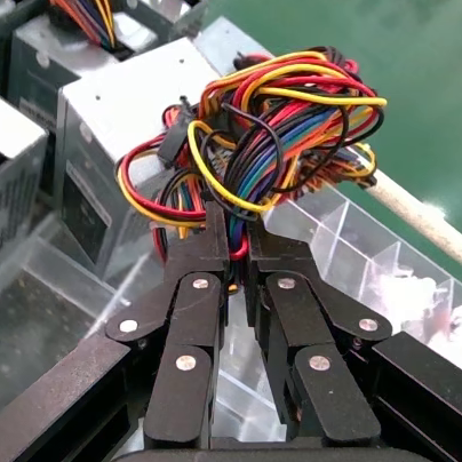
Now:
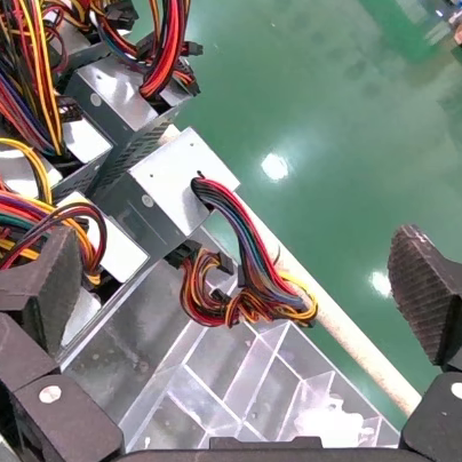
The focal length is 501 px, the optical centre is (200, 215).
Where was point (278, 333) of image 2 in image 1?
[338, 215]
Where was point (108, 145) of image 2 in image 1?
[153, 36]
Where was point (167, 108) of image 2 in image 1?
[197, 2]
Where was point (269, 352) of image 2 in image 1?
[332, 237]
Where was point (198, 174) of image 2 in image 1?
[239, 56]
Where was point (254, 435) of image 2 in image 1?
hidden
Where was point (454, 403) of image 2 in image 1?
on the gripper
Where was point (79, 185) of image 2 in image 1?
hidden
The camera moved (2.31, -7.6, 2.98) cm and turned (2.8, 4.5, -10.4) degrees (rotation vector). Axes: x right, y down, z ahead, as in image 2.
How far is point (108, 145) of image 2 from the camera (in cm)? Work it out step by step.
Same point in image 1: (153, 36)
Lens distortion: small
Without the rotation = (153, 36) rotated by (-2.8, -4.5, 10.4) degrees = (145, 53)
Parallax in y = 53 − 145 = -92 px
Pixels from centre = 53 − 215 = -162 px
Depth = (focal length × move down − pixels from centre × move ahead) / parallax = (501 × (-7.6) − (-162) × 2.98) / (-92) = (-3807.6 − (-482.76)) / (-92) = -3324.84 / (-92) = 36.1 cm
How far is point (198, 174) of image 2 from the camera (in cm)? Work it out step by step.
Same point in image 1: (239, 56)
Lens distortion: small
Without the rotation = (239, 56) rotated by (-2.8, -4.5, 10.4) degrees = (225, 89)
Parallax in y = 89 − 174 = -85 px
Pixels from centre = 89 − 215 = -126 px
Depth = (focal length × move down − pixels from centre × move ahead) / parallax = (501 × (-7.6) − (-126) × 2.98) / (-85) = (-3807.6 − (-375.48)) / (-85) = -3432.12 / (-85) = 40.4 cm
